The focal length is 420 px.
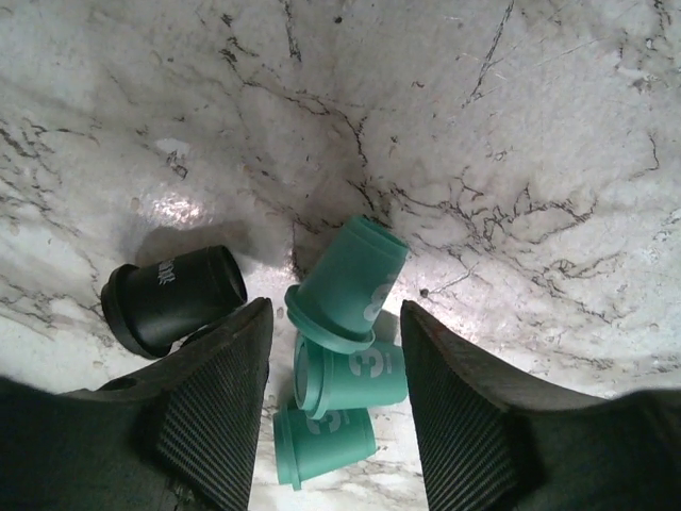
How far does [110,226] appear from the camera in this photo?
157mm

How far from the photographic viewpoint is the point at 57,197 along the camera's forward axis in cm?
15.1

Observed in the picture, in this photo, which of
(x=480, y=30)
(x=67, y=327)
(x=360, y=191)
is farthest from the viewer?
(x=67, y=327)

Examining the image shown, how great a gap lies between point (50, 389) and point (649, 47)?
27.5 cm

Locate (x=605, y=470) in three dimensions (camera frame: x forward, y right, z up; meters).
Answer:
(0.043, 0.028, -0.022)

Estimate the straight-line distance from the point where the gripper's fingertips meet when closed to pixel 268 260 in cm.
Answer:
3.1

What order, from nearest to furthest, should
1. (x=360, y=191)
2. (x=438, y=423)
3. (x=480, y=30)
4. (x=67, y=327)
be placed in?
(x=438, y=423), (x=480, y=30), (x=360, y=191), (x=67, y=327)

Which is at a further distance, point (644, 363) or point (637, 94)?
point (644, 363)

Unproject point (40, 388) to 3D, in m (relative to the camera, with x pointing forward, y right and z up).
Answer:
(0.192, -0.140, -0.061)

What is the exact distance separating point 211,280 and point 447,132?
3.76 inches

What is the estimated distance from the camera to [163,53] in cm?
13.1

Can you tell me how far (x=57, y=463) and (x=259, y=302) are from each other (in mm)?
94

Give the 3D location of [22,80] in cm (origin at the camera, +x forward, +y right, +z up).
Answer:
(13.3, -10.2, 5.7)

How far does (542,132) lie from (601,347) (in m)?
0.108

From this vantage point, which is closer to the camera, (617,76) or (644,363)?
(617,76)

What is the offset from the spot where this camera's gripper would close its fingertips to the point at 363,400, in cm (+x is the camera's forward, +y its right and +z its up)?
(1.2, 1.5, -3.8)

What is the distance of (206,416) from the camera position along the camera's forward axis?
0.257ft

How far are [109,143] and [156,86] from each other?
0.027m

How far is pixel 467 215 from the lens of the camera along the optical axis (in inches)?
6.23

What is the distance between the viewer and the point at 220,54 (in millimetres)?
131

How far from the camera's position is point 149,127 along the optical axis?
0.141 m

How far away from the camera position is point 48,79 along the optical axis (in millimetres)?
133

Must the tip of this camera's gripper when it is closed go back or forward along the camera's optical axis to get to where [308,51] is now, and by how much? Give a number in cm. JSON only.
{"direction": "back", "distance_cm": 1.8}

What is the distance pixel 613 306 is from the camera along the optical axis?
179mm

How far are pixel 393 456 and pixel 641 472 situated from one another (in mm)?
201

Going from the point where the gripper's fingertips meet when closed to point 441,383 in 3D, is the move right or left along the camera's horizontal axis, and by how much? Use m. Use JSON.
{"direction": "right", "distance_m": 0.029}
